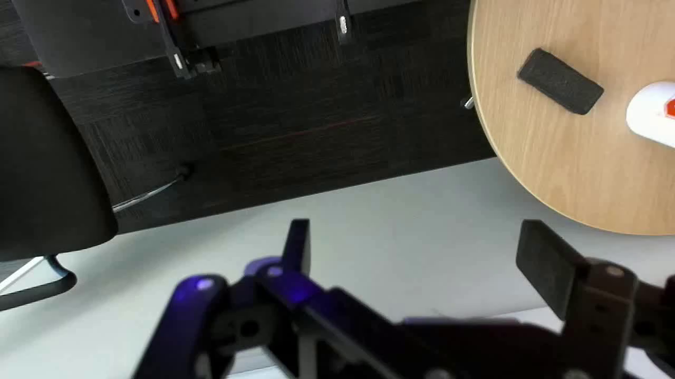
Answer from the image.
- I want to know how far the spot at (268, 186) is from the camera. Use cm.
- approx. 150 centimeters
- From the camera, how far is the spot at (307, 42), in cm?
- approx. 129 centimeters
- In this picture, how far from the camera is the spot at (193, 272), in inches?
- approx. 42 inches
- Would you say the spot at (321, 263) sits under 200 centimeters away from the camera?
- yep
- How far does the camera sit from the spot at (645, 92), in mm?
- approx. 608 millimeters
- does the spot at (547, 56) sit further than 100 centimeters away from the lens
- nope
